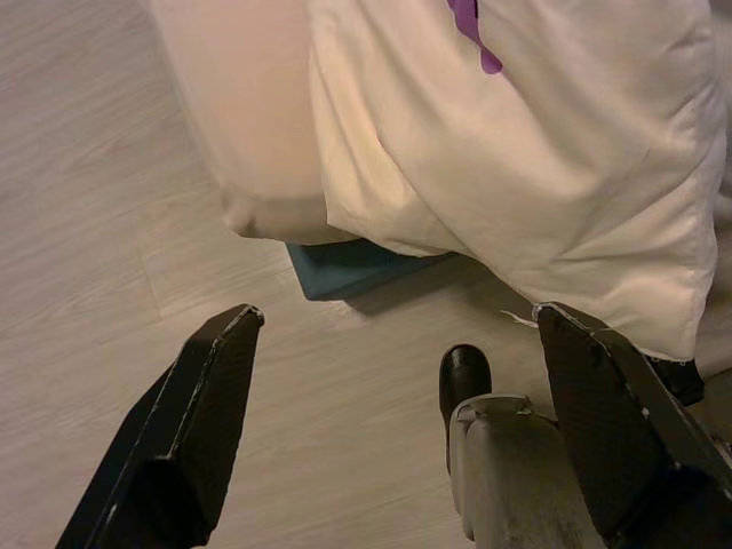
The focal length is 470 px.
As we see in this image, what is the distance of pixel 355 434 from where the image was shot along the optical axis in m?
0.713

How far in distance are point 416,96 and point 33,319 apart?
36.15 inches

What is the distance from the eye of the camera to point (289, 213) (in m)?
0.367

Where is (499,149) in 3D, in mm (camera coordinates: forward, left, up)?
(177, -47, 48)

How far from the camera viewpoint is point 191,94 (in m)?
0.352

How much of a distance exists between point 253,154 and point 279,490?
1.906 ft

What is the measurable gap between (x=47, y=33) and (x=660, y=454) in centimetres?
115.8

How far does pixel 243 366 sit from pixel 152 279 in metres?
0.793

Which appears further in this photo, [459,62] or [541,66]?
[459,62]

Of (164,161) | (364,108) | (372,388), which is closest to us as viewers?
(364,108)

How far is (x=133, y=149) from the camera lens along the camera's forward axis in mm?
833

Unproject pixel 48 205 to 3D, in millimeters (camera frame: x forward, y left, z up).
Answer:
(848, 616, 132)

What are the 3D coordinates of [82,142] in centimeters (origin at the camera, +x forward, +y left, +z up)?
(84.9, 55.2, 25.0)

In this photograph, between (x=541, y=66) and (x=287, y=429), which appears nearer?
(x=541, y=66)

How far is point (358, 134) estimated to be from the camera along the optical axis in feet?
0.837

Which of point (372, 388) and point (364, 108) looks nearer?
point (364, 108)

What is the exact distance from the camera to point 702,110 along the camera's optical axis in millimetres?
151

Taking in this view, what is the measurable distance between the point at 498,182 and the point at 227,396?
0.451ft

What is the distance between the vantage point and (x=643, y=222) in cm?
17.6

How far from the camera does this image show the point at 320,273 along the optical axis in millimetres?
518

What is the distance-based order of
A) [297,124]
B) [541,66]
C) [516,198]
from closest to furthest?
[541,66] → [516,198] → [297,124]

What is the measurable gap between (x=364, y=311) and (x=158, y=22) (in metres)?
0.469

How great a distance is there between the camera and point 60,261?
2.738 ft
